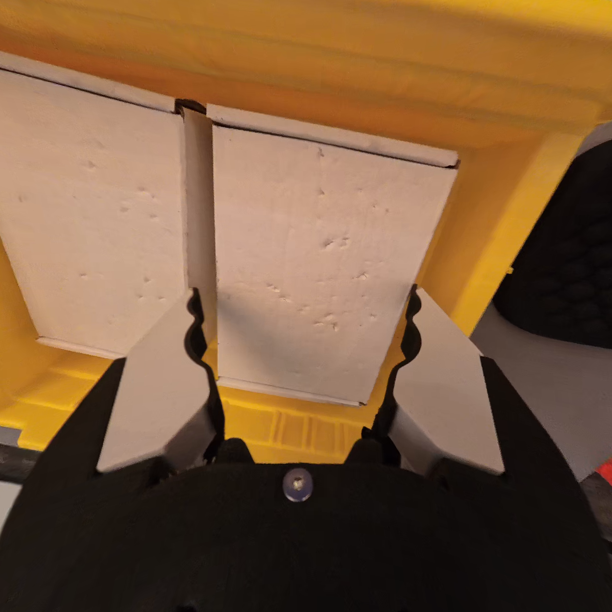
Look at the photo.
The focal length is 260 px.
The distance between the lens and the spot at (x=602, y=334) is 6.9 inches.
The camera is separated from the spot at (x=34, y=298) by 6.2 inches.
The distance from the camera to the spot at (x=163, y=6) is 2.7 inches.
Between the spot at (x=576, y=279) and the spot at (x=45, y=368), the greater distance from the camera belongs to the spot at (x=45, y=368).
